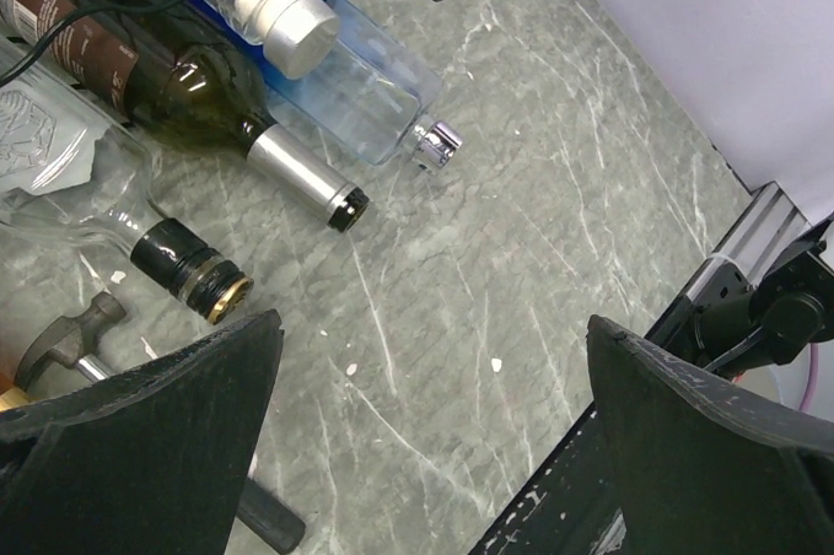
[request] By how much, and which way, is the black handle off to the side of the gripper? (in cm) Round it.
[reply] left 9 cm
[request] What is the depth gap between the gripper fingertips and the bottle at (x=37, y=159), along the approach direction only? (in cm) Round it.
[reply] 9 cm
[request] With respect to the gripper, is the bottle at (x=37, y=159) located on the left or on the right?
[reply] left
